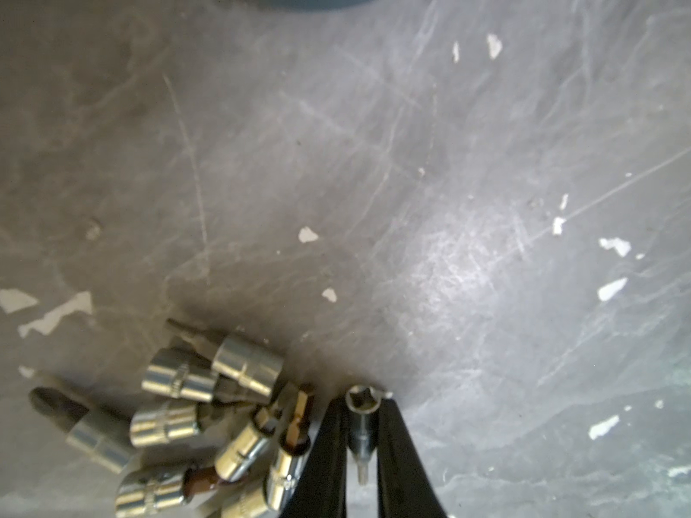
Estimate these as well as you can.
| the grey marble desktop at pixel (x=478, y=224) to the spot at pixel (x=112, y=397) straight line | 0.123 meters |
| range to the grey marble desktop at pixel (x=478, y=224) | 0.083 meters |
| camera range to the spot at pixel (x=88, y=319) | 0.087 meters |
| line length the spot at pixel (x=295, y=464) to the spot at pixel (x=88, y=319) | 0.073 meters |
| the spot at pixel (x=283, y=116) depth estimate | 0.073 meters |
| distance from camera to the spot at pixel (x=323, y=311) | 0.089 meters |
